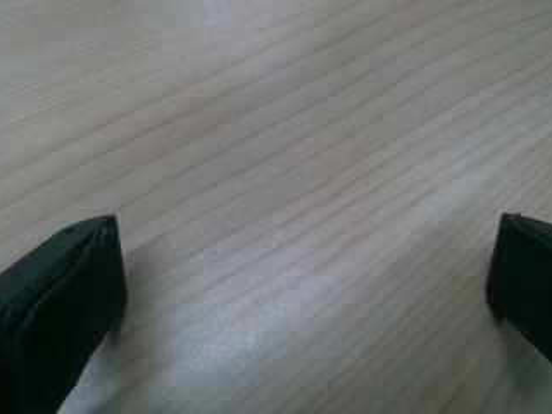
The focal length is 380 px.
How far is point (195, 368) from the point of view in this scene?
0.10 m

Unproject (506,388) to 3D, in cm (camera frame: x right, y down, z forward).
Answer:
(6.0, 4.8, 9.9)

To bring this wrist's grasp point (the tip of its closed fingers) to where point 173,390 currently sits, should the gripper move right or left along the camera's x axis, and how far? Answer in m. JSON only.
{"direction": "left", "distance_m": 0.033}

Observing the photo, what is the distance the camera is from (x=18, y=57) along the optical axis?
0.445ft

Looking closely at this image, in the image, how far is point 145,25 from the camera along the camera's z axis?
0.14 metres

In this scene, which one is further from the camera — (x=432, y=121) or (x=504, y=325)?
(x=432, y=121)

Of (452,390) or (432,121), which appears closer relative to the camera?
(452,390)

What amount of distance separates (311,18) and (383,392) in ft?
0.44

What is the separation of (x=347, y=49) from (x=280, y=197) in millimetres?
69

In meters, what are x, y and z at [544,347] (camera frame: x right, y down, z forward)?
(0.056, 0.029, 0.079)

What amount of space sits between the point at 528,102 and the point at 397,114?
0.166 feet

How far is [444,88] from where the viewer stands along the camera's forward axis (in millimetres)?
140

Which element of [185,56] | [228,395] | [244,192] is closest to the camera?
[228,395]

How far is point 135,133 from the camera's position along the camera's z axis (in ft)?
0.41

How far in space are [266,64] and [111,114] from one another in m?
0.06

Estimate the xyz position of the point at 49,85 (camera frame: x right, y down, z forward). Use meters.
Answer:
(-0.081, -0.043, 0.131)

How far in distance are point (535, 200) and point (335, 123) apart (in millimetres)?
70

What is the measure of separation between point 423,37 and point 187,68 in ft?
0.31

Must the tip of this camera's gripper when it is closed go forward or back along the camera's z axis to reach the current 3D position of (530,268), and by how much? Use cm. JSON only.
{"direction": "back", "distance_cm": 3.3}

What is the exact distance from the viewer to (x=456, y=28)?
15.1 cm

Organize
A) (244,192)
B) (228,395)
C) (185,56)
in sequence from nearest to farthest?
(228,395) → (244,192) → (185,56)

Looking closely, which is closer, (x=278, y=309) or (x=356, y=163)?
(x=278, y=309)

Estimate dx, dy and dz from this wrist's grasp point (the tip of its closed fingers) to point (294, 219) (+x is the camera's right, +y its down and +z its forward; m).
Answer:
(-0.001, -0.004, 0.002)

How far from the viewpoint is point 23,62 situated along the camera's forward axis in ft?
0.44

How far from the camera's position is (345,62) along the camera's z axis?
142mm

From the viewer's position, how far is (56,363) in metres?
0.06

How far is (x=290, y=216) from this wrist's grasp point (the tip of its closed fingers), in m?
0.005
